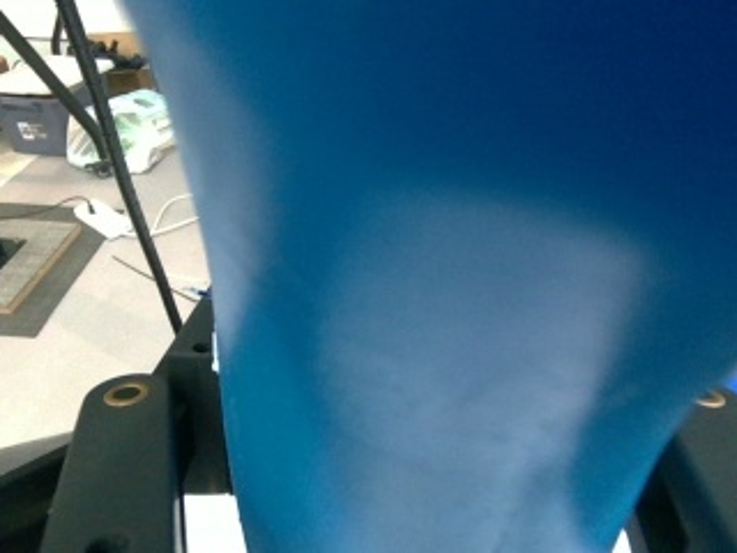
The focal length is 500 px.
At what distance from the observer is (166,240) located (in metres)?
1.571

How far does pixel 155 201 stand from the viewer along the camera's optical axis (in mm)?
1760

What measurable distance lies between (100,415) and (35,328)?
145.8cm

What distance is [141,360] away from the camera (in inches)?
47.49

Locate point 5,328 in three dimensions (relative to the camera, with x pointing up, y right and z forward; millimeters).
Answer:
(-137, -957, 1245)

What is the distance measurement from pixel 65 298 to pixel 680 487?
156.5 cm

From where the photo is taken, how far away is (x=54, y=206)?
168.4cm

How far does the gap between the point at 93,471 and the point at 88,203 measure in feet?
6.308

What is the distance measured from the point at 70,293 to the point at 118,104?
97.3 centimetres

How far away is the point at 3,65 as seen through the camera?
211.5 centimetres

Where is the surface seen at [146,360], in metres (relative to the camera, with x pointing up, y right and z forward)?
(-0.210, -0.554, 1.208)

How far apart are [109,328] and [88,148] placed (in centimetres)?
103.2

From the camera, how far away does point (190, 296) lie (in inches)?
54.20

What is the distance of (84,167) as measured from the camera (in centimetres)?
192.0

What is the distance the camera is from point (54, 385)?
3.686ft

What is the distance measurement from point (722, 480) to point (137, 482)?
0.069m

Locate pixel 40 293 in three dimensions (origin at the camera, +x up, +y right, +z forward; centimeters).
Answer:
(-4.9, -93.6, 135.4)

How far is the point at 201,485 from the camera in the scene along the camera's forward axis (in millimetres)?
84
